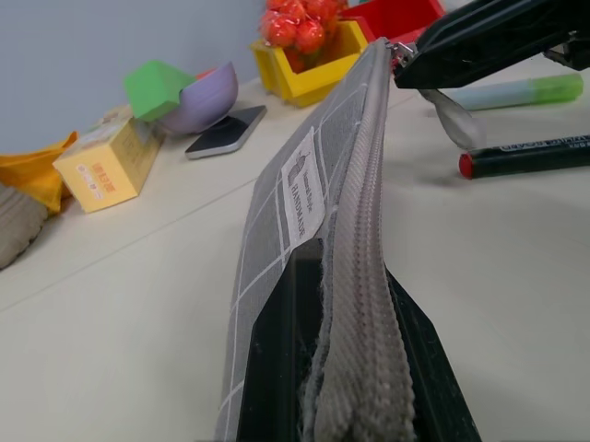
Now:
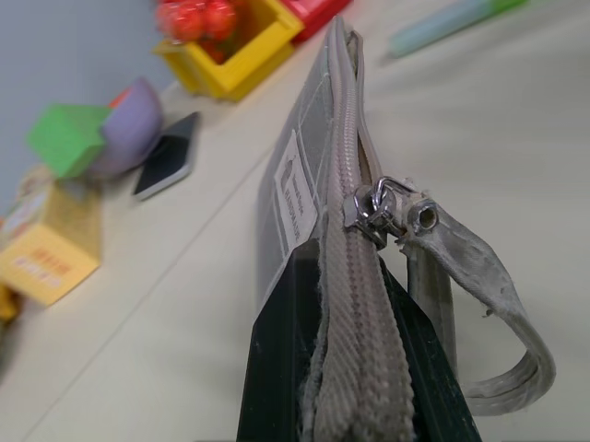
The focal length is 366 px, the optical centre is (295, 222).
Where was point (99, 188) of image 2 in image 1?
[161, 140]
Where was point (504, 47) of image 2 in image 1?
[525, 129]
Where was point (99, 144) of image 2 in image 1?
[175, 102]
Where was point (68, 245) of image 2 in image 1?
[121, 170]
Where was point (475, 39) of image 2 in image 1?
[507, 116]
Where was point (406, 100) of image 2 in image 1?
[428, 146]
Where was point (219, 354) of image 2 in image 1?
[198, 279]
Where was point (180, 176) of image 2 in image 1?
[228, 150]
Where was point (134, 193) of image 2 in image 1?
[186, 151]
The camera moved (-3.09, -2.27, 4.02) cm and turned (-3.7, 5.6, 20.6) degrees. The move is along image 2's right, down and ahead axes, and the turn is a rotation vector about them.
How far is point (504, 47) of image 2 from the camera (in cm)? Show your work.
Match in image 1: (525, 129)
Lens distortion: small
Without the rotation = (525, 129) rotated by (3.7, -5.6, -20.6) degrees = (434, 42)
Disparity in x = 434 - 504 = -70 px
Pixels from centre = 434 - 295 = 139 px
Depth = (focal length * move right - pixels from centre * move ahead) / disparity = (366 * (-3.09) - 139 * 4.02) / (-70) = (-1130.94 - 558.78) / (-70) = -1689.72 / (-70) = 24.1 cm
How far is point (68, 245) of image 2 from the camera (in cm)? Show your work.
Match in image 1: (121, 170)
Lens distortion: small
Without the rotation = (121, 170) rotated by (3.7, -5.6, -20.6) degrees = (62, 218)
Disparity in y = 218 - 245 = -27 px
Pixels from centre = 218 - 222 = -4 px
Depth = (focal length * move down - pixels from centre * move ahead) / disparity = (366 * (-2.27) - (-4) * 4.02) / (-27) = (-830.82 - (-16.08)) / (-27) = -814.74 / (-27) = 30.2 cm
